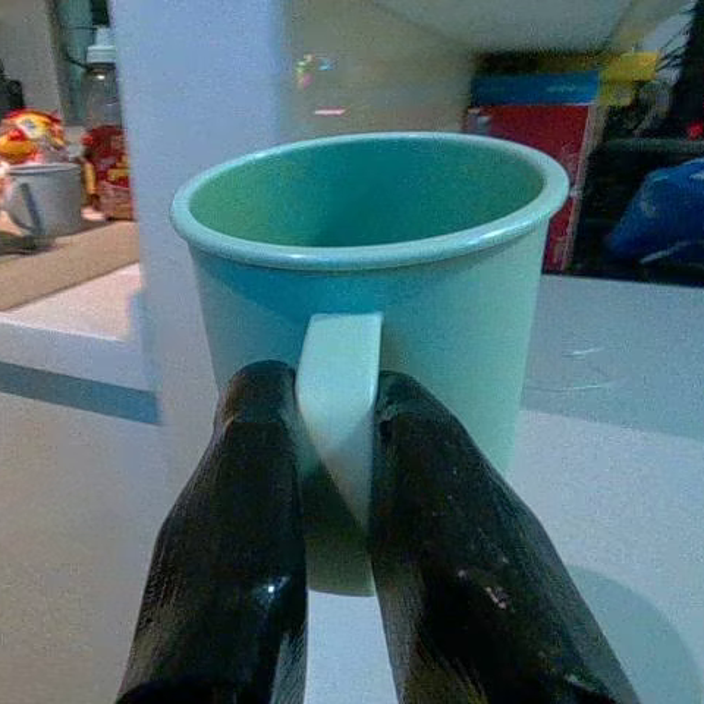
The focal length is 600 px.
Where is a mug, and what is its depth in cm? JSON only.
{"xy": [43, 191], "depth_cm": 70.1}
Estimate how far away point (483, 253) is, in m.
0.100
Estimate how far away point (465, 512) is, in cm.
6.2
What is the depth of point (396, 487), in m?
0.070
